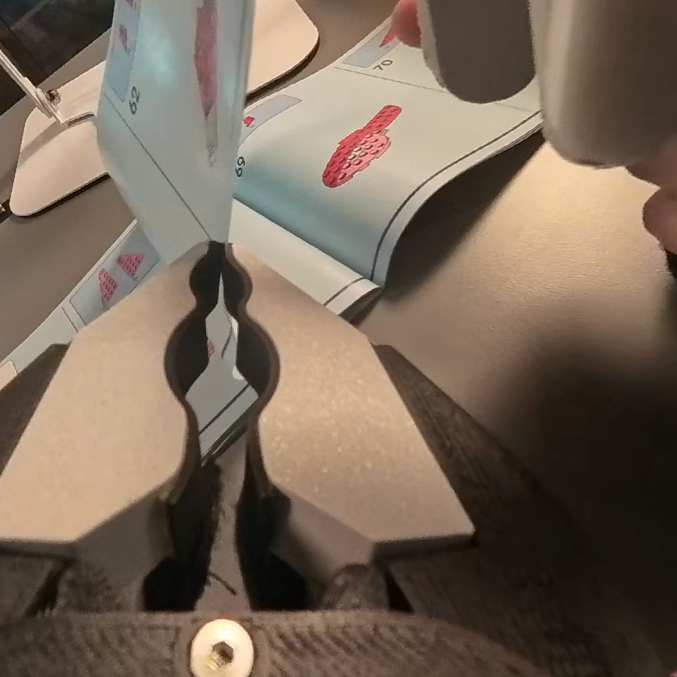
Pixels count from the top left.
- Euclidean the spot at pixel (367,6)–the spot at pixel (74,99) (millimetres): 221
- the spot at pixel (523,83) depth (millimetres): 134
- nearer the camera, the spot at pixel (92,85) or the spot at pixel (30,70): spot at pixel (92,85)
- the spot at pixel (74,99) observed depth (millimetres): 352
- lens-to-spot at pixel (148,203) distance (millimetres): 153
